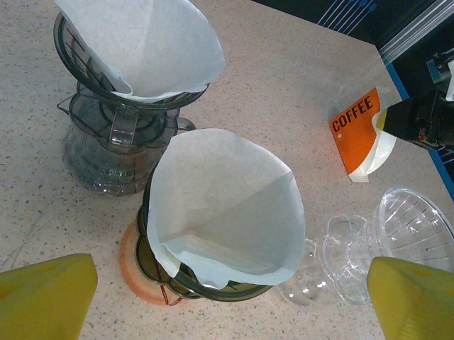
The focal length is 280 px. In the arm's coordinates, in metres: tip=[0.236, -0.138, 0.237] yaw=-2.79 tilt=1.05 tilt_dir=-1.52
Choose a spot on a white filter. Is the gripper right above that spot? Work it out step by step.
White filter: at (227, 205)
Where the gripper would land: (176, 287)
Gap right in the image ≈ 0.045 m
Gap up in the image ≈ 0.064 m
Image right, in the arm's axes = (cos(yaw), sin(yaw)) = (cos(-2.79), sin(-2.79)) = (-0.939, -0.344)
Image up, in the arm's axes = (-sin(yaw), cos(yaw)) = (0.344, -0.939)
Move = gap right × image right + gap up × image up = 0.045 × (-0.939, -0.344) + 0.064 × (0.344, -0.939) = (-0.020, -0.076) m
Goal = tip + move = (0.236, -0.138) + (-0.020, -0.076) = (0.216, -0.214) m
Distance to move = √((-0.020)² + (-0.076)²) = 0.079 m
Lined up (within 0.02 m)? 0.079 ≥ 0.02, so no
